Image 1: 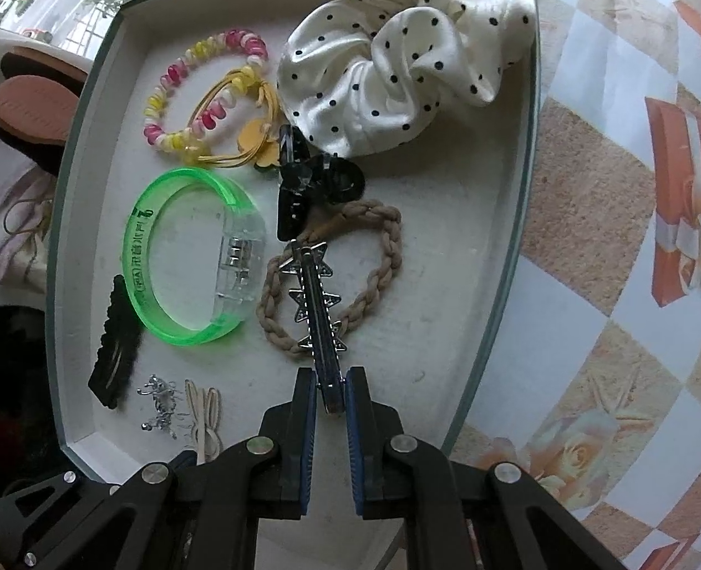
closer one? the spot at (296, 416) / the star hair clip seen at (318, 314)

spot at (296, 416)

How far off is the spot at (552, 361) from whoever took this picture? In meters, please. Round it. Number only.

0.11

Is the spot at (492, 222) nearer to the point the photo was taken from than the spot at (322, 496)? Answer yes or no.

Yes

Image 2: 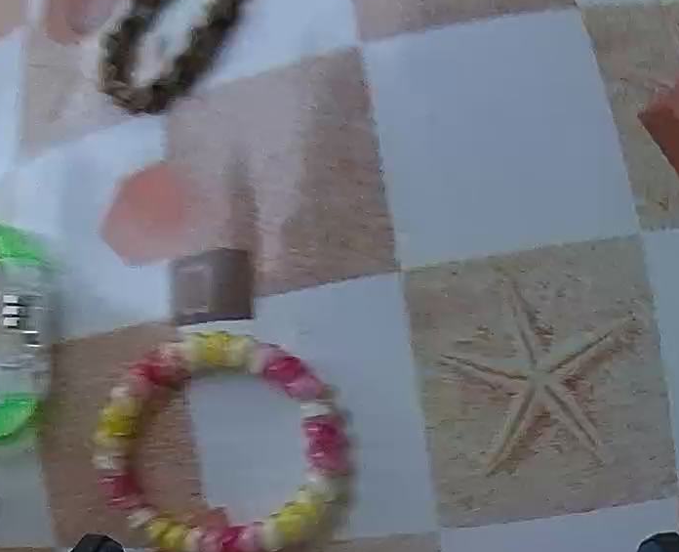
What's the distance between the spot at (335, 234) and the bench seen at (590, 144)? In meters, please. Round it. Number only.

0.07

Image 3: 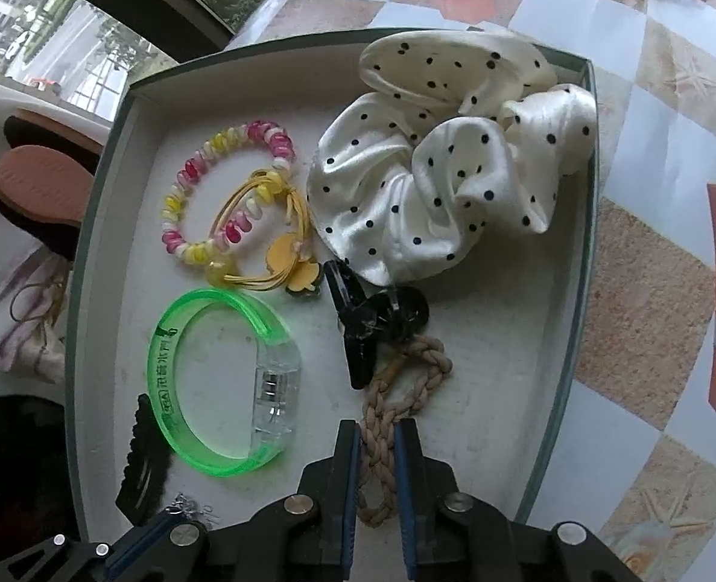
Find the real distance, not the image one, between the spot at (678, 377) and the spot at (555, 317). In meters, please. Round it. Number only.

0.06

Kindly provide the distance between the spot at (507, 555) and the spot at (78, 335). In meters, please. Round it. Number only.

0.20

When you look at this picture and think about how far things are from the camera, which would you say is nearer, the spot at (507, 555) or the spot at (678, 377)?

spot at (507, 555)

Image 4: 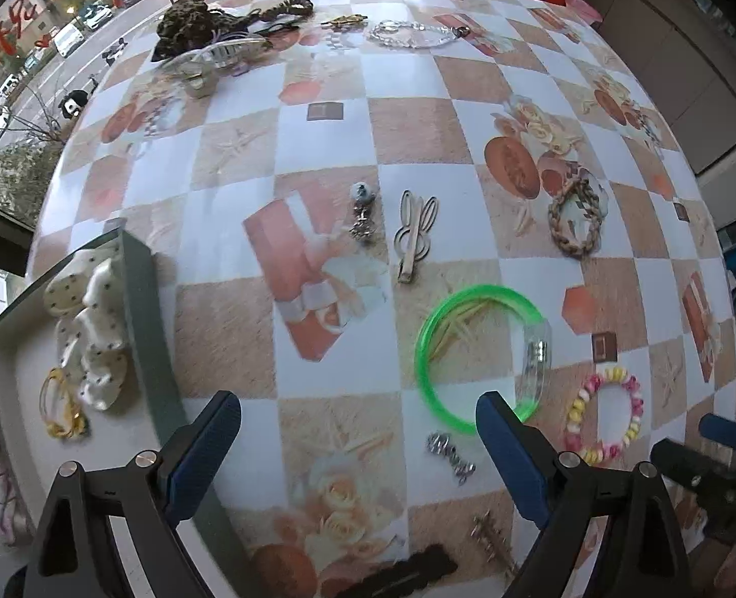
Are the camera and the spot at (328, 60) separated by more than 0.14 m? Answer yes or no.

Yes

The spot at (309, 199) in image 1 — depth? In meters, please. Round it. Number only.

0.12

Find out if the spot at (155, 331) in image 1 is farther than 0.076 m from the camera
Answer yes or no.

Yes

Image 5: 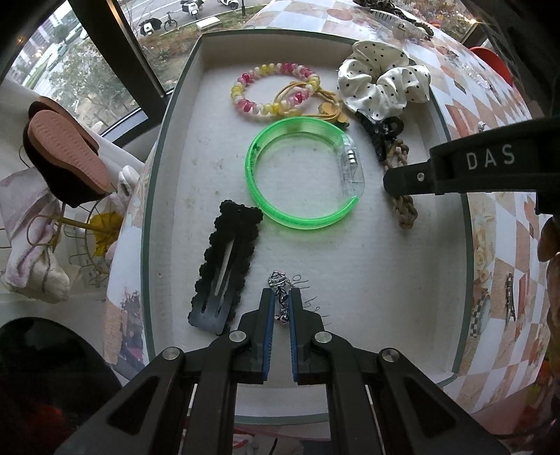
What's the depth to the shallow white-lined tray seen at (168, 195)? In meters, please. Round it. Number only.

0.12

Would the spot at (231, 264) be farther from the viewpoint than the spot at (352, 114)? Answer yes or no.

No

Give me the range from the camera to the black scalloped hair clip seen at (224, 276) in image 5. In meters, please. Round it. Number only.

0.13

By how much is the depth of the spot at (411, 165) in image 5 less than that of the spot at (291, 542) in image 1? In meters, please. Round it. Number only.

0.04

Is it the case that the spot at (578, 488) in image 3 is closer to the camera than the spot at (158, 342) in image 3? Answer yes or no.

Yes

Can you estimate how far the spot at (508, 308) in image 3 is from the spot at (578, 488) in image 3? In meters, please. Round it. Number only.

0.07

